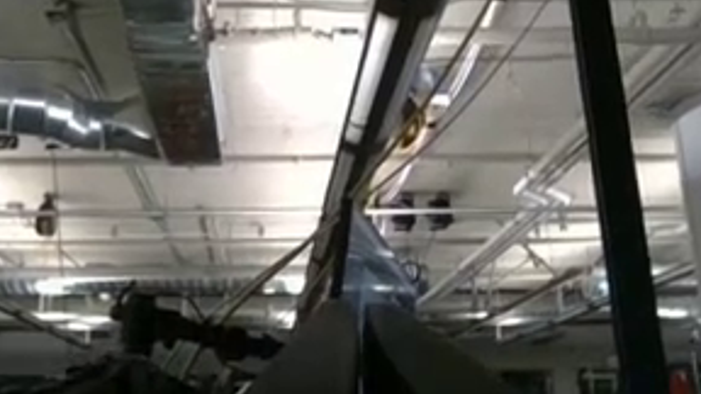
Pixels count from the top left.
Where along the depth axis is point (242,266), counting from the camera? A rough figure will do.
5.8 metres, roughly.
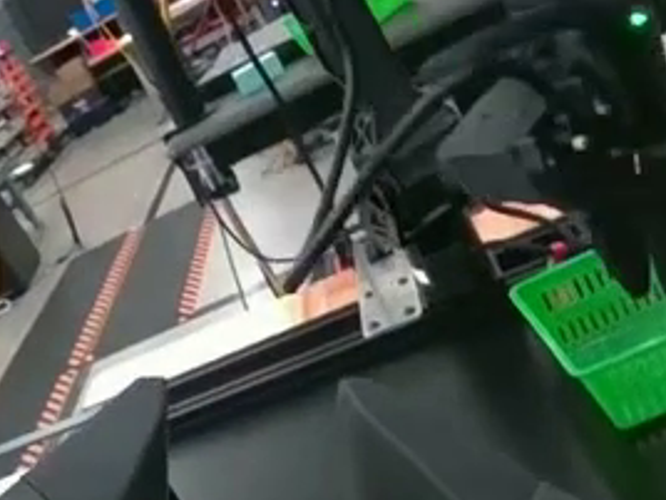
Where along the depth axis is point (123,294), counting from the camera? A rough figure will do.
3.3 metres, roughly.
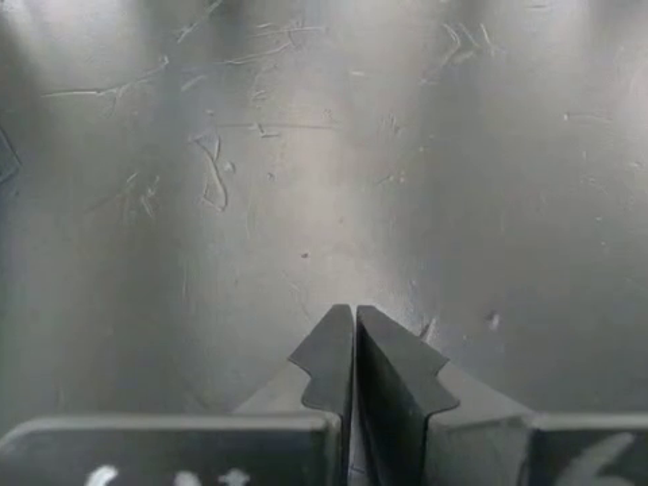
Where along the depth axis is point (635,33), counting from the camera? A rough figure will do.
0.2 metres, roughly.
